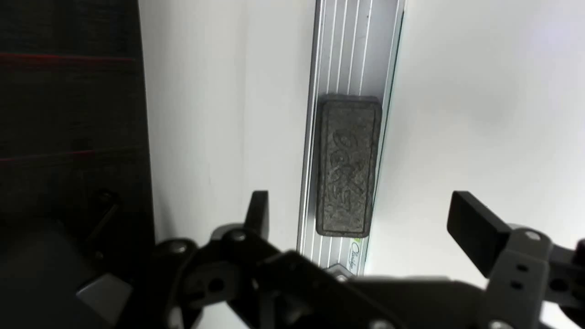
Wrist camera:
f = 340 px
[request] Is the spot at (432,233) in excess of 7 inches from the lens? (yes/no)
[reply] yes
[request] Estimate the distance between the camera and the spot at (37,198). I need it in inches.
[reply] ~43 inches
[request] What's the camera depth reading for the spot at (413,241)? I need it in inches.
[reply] ~12 inches
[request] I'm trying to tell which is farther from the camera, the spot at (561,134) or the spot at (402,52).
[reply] the spot at (402,52)
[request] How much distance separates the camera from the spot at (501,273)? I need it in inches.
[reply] ~4 inches
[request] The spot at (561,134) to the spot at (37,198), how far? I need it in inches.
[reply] ~53 inches
